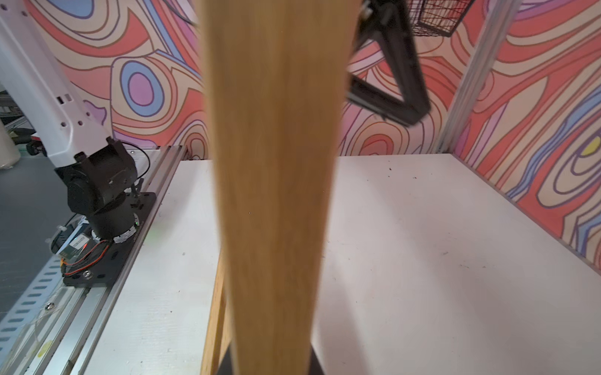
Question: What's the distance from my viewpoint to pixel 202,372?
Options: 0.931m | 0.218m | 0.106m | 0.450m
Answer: 0.218m

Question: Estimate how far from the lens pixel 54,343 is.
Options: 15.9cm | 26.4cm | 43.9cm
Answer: 26.4cm

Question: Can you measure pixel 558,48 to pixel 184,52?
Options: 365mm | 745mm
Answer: 745mm

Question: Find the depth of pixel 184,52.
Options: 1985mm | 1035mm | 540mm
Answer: 540mm

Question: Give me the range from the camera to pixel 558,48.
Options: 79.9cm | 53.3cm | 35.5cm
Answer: 53.3cm

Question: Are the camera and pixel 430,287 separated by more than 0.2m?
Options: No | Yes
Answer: Yes

